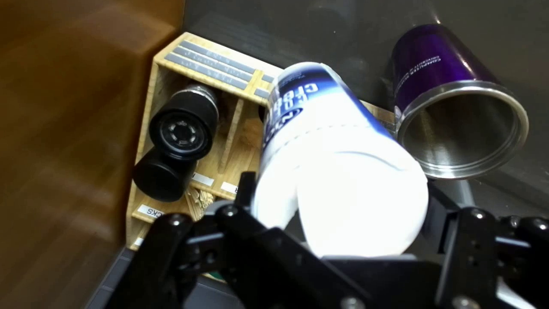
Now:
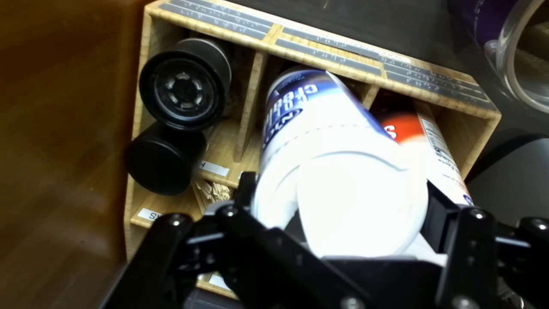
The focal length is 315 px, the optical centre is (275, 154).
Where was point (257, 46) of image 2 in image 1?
[240, 94]
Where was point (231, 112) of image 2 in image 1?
[218, 129]
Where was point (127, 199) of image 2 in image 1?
[130, 198]
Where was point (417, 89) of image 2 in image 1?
hidden
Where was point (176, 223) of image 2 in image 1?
on the gripper
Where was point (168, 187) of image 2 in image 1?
[165, 196]
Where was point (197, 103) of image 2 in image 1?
[191, 141]
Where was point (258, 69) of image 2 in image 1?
[240, 110]
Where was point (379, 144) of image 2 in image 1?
moved
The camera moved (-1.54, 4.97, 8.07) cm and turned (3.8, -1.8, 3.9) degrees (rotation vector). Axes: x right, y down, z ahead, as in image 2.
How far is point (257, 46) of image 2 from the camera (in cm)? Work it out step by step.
In image 1: (240, 94)
Lens distortion: small
With the camera's turn undone = (240, 94) rotated by (-3.8, 1.8, -3.9) degrees = (247, 118)
Disparity in y = 118 − 46 = 72 px
Pixels from centre = 118 − 154 = -36 px
Depth = (focal length × move down − pixels from centre × move ahead) ÷ disparity = (315 × 4.97 − (-36) × 8.07) ÷ 72 = (1565.55 − (-290.52)) ÷ 72 = 1856.07 ÷ 72 = 25.8 cm
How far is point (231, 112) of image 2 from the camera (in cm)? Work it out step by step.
In image 1: (218, 129)
Lens distortion: small
With the camera's turn undone = (218, 129) rotated by (-3.8, 1.8, -3.9) degrees = (227, 154)
Disparity in y = 154 − 112 = 42 px
Pixels from centre = 154 − 154 = 0 px
Depth = (focal length × move down − pixels from centre × move ahead) ÷ disparity = (315 × 4.97 − 0 × 8.07) ÷ 42 = (1565.55 − 0) ÷ 42 = 1565.55 ÷ 42 = 37.3 cm
